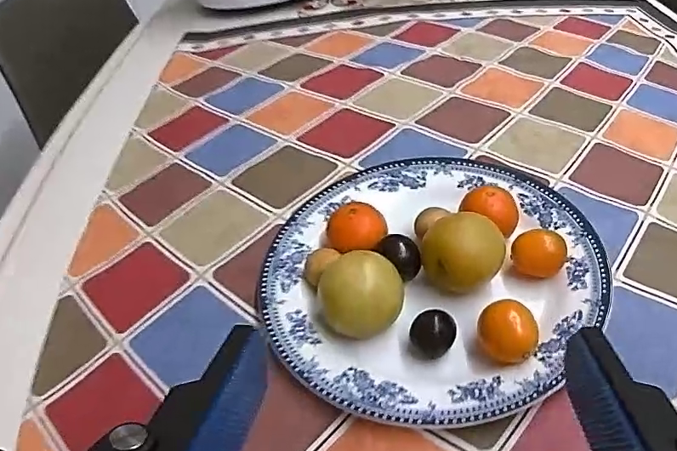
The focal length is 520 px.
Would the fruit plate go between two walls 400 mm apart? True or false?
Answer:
True.
